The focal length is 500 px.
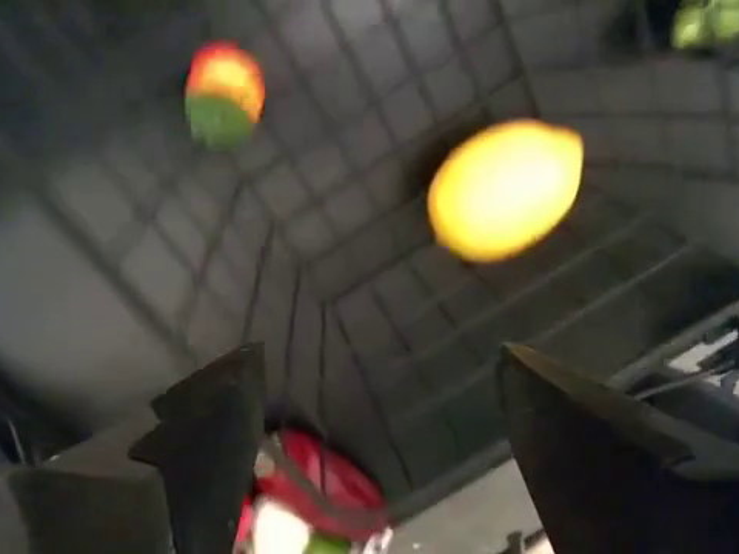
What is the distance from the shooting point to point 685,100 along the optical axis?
0.294m

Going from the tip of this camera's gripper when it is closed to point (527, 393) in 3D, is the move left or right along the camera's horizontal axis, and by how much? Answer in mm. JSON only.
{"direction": "right", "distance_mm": 25}

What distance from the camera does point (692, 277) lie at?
1.153ft

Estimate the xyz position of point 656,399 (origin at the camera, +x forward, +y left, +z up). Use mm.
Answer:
(379, -212, -91)

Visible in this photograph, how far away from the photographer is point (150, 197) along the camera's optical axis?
0.793ft

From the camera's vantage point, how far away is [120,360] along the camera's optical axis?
0.272m

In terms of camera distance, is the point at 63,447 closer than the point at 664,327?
Yes

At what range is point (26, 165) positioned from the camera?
0.222m

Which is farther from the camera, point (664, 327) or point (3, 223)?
point (664, 327)

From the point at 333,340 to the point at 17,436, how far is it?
18.1 cm

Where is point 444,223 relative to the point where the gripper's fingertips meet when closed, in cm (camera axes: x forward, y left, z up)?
(12.2, -3.0, 4.4)

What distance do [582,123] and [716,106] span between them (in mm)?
87

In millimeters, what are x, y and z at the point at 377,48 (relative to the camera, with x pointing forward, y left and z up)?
(238, -4, 109)

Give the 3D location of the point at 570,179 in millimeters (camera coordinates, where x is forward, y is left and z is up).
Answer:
(224, -88, 43)

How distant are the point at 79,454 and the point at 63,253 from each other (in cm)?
22.0

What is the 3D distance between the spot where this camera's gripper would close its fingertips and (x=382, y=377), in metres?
0.216

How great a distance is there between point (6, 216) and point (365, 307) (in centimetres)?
19.1

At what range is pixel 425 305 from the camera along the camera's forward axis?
0.307 metres

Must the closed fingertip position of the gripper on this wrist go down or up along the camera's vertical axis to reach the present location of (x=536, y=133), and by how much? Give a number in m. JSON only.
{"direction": "up", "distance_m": 0.082}

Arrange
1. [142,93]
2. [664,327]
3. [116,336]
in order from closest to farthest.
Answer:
[142,93]
[116,336]
[664,327]

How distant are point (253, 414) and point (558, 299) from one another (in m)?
0.280

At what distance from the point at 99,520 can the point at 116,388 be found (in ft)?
0.882

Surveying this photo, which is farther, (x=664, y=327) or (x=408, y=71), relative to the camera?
(x=664, y=327)

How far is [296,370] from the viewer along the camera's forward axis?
30.3 cm

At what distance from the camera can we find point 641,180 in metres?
0.309

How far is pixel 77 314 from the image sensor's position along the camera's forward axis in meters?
0.256

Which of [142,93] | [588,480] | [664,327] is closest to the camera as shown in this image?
[588,480]
